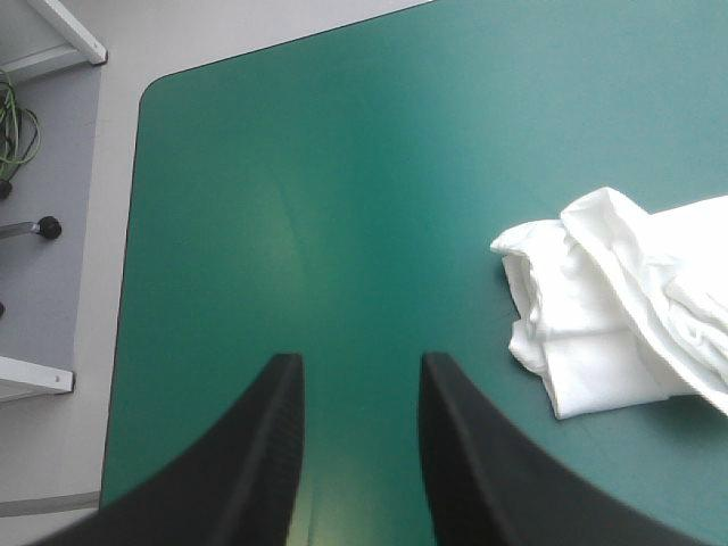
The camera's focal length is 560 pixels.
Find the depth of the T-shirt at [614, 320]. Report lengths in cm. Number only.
40.6
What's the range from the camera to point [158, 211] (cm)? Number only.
58.1
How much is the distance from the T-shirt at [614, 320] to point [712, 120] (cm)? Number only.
18.8
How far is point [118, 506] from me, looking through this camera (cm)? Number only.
6.6
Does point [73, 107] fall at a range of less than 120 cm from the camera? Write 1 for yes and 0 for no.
0
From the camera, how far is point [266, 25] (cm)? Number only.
186.5
